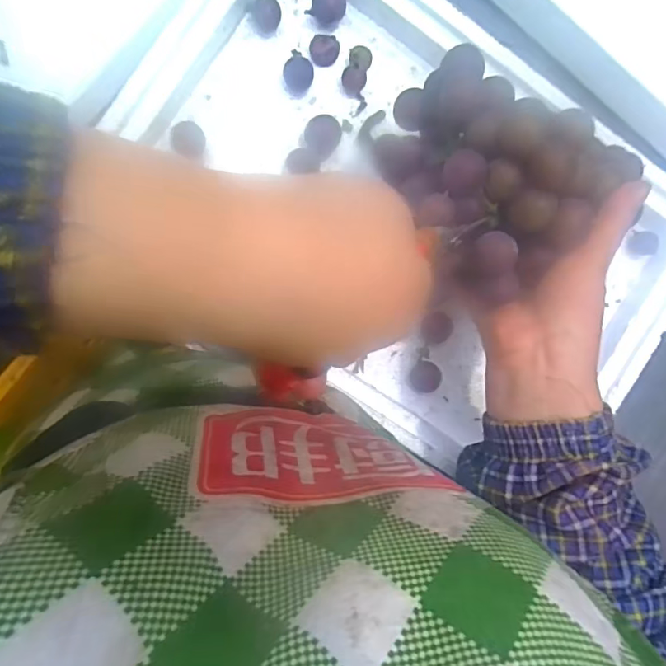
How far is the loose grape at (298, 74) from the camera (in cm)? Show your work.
Edges: (297, 53), (297, 96)
Real size ≈ 3.3 cm
Size in the image = 96 - 53 = 43 px
Focal length ≈ 480 px
Depth = focal length × real size / size in the image = 480 × 3.3 / 43 = 36.8 cm
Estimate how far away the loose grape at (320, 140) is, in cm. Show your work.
Edges: (335, 118), (308, 149)
Real size ≈ 3.2 cm
Size in the image = √((335 - 308)² + (149 - 118)²) = 41 px
Depth = focal length × real size / size in the image = 480 × 3.2 / 41 = 37.5 cm
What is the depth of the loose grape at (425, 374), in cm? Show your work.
Edges: (424, 359), (424, 394)
Real size ≈ 2.9 cm
Size in the image = 394 - 359 = 35 px
Depth = focal length × real size / size in the image = 480 × 2.9 / 35 = 39.8 cm
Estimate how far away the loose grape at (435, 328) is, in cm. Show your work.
Edges: (437, 311), (437, 344)
Real size ≈ 2.8 cm
Size in the image = 344 - 311 = 33 px
Depth = focal length × real size / size in the image = 480 × 2.8 / 33 = 40.7 cm
